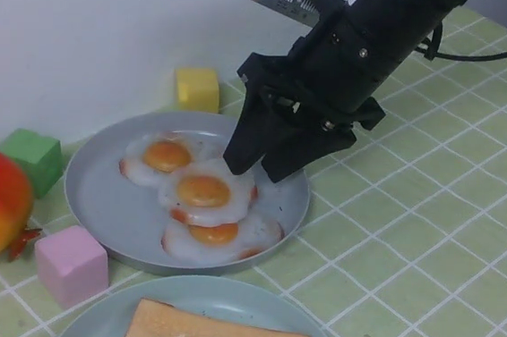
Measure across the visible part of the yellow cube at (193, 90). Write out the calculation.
Physical size ≈ 4.0 cm
Edge pixels: (175, 90), (219, 90)
Size in the image = 219 − 175 = 44 px
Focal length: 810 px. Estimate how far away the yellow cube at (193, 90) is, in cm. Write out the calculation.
Depth = focal length × physical size ÷ size in the image = 810 × 4.0 ÷ 44 = 73.6 cm
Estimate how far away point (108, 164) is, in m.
0.69
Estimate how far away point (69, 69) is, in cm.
64.6
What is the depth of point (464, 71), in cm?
91.3
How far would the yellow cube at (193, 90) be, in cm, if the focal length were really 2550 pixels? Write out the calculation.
Depth = focal length × physical size ÷ size in the image = 2550 × 4.0 ÷ 44 = 231.8 cm
